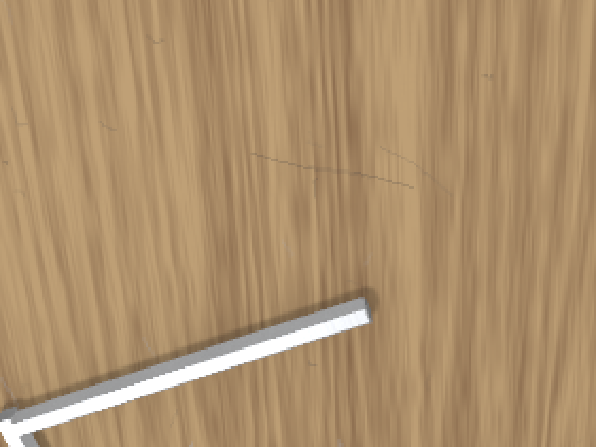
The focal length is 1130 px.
the hex key at <151, 384> range from camera - 21.9cm
3D distance between the hex key at <151, 384> and the point at <143, 261> - 2.4cm
sensor-to-point at <554, 147> distance - 20.2cm
the point at <329, 9> camera depth - 19.6cm
measured distance the point at <582, 386> to the point at <537, 123> - 5.5cm
the point at <319, 248> distance from lens - 21.2cm
the point at <537, 123> distance to camera - 20.1cm
viewer distance to the point at <143, 261> - 21.5cm
